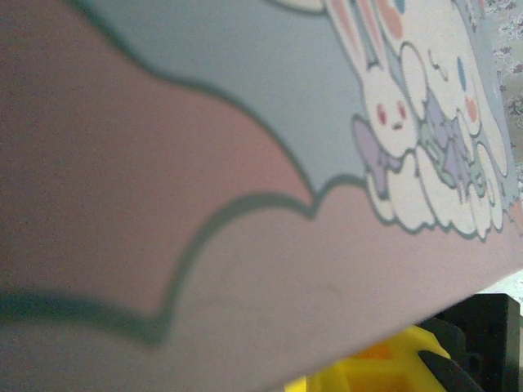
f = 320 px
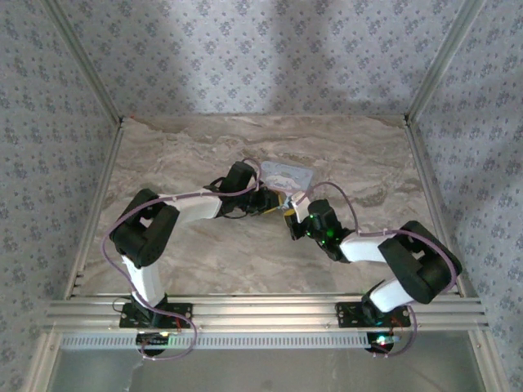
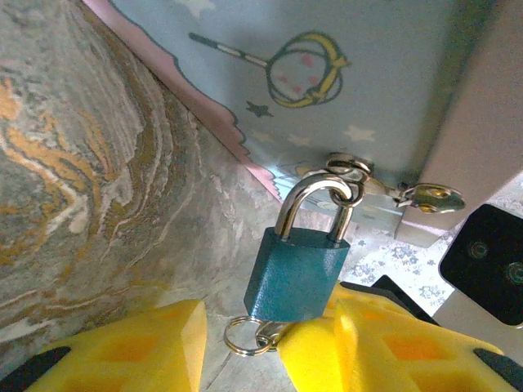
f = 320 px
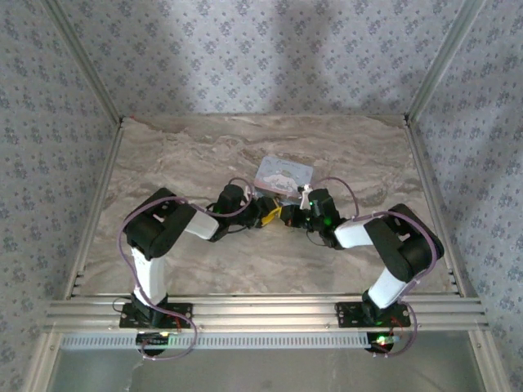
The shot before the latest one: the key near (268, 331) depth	9.9 cm
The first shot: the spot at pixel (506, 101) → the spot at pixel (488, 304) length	49.5 cm
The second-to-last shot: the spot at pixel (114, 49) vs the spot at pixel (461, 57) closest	The spot at pixel (461, 57)
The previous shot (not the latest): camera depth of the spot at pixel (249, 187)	13.3 cm
